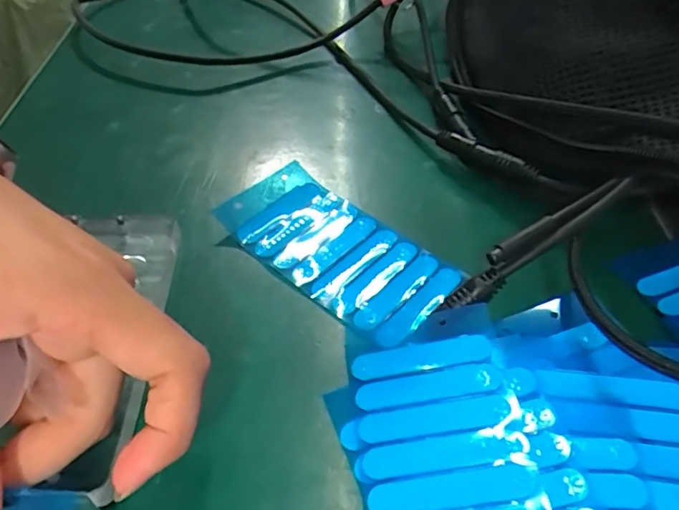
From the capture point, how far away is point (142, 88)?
34.2cm

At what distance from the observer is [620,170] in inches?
8.76

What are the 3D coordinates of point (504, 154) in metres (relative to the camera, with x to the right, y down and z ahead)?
(0.081, -0.050, 0.271)

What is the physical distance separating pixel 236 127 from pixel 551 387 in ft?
0.741

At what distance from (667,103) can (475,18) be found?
0.193 m

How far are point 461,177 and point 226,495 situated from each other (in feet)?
0.635

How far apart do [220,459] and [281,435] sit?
0.072 ft

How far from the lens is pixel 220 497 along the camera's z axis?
181 mm

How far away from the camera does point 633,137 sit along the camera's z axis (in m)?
0.230

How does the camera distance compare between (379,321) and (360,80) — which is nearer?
(379,321)

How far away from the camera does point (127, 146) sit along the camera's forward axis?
306 millimetres

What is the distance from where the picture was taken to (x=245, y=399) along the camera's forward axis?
20.6 centimetres

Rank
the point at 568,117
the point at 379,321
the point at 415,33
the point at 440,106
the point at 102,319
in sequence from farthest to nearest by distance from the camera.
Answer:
the point at 415,33 → the point at 440,106 → the point at 568,117 → the point at 379,321 → the point at 102,319

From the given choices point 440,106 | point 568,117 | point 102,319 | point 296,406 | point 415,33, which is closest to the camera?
point 102,319

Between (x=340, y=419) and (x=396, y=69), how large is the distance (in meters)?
0.257

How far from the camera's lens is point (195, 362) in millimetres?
154

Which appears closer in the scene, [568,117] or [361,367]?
[361,367]

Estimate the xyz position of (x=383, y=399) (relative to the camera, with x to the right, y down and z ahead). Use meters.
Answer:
(0.016, 0.052, 0.198)

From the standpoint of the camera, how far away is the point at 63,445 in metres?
0.160

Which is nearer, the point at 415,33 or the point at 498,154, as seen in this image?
the point at 498,154

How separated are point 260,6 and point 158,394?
1.189 feet

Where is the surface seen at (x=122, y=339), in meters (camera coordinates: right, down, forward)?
(-0.058, 0.023, 0.148)

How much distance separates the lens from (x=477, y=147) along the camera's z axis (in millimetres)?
281
